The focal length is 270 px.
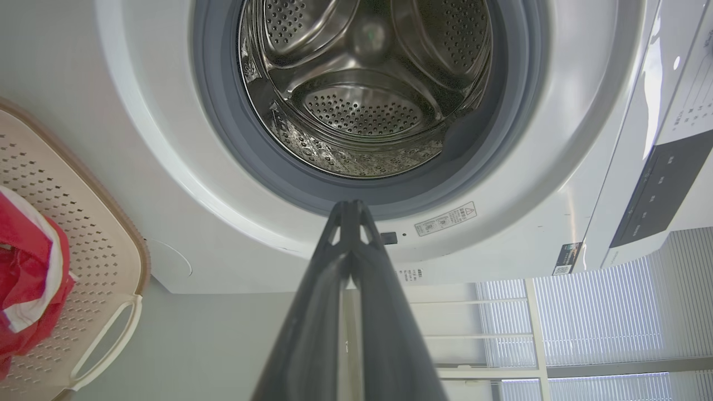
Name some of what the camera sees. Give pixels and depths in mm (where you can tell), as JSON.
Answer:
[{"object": "drum", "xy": [361, 101], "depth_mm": 731}, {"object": "window blind", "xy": [584, 312]}]

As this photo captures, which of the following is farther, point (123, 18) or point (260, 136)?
point (260, 136)

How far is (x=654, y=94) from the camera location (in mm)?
231

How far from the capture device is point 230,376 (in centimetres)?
67.9

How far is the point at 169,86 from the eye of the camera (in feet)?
0.940

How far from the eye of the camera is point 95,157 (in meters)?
0.329

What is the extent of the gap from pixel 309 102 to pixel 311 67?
0.305 ft

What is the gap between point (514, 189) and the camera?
0.314 metres

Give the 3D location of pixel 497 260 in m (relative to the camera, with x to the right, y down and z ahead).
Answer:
(0.190, 0.092, 0.364)

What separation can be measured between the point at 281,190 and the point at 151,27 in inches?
8.42

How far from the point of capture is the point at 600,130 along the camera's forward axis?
253 millimetres

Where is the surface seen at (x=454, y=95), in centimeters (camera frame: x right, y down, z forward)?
(24.6, -24.5, 68.1)

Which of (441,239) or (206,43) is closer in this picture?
(206,43)

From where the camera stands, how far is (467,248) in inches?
14.31

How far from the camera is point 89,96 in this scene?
0.916 ft

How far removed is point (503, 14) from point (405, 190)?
0.215m

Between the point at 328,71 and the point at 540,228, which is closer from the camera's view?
the point at 540,228

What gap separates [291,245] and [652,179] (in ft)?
1.487
